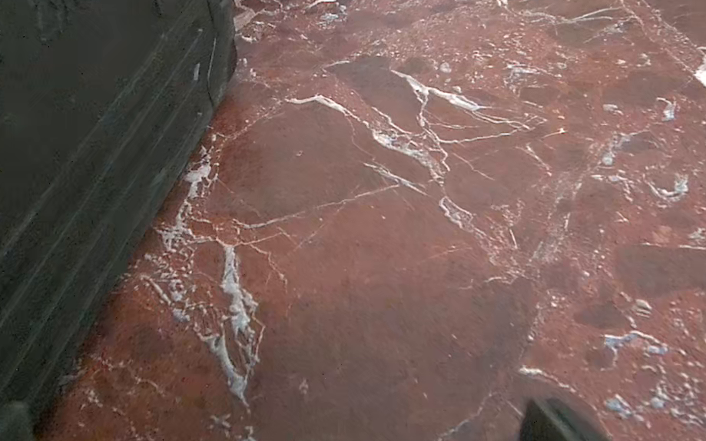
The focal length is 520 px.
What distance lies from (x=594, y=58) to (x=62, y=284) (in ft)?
0.962

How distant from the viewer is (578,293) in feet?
0.745

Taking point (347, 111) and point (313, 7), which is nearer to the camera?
point (347, 111)

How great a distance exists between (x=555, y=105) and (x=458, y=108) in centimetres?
4.9

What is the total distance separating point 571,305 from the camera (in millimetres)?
224

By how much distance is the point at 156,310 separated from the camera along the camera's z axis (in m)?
0.224

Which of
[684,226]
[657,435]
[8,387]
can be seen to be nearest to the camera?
[8,387]

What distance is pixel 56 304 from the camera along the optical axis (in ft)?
0.583

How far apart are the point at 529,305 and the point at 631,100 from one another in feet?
0.434

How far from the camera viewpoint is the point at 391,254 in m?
0.238

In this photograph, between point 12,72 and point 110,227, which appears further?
point 110,227

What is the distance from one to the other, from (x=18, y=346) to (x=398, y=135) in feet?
0.636

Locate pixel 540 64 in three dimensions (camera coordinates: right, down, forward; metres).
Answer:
(0.105, -0.085, 0.305)

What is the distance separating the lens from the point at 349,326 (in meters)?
0.220

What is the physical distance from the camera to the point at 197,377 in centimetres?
20.8

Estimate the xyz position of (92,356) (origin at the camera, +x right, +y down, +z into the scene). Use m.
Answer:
(-0.109, 0.052, 0.212)

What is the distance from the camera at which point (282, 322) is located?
221 millimetres

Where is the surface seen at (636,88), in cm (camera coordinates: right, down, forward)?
(14.7, -6.8, 29.2)

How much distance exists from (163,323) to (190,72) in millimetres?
108

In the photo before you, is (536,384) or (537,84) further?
(537,84)

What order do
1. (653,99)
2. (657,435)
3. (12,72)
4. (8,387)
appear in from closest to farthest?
(12,72), (8,387), (657,435), (653,99)

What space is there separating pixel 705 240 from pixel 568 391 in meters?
0.091

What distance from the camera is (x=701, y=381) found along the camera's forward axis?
20.8 centimetres
